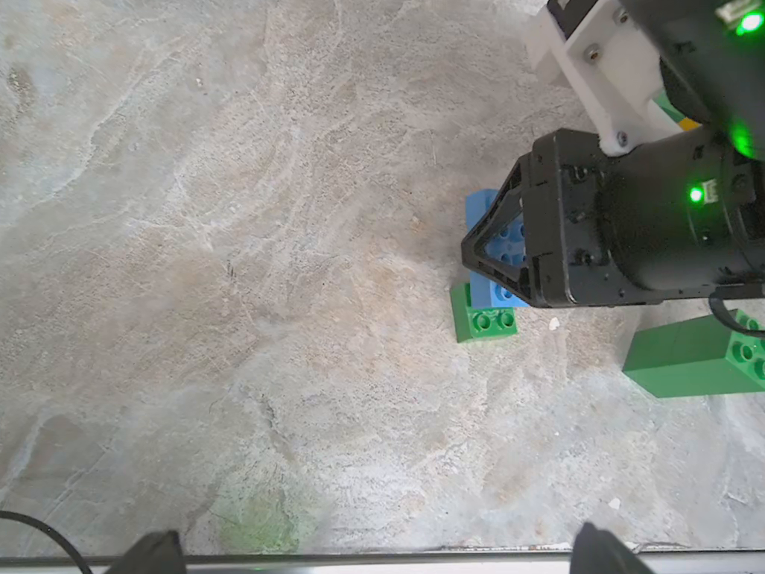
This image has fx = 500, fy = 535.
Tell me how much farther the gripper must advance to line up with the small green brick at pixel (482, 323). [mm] 186 millimetres
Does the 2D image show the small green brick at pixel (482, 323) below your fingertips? No
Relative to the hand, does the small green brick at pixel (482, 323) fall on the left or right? Right
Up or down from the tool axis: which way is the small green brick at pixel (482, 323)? Down
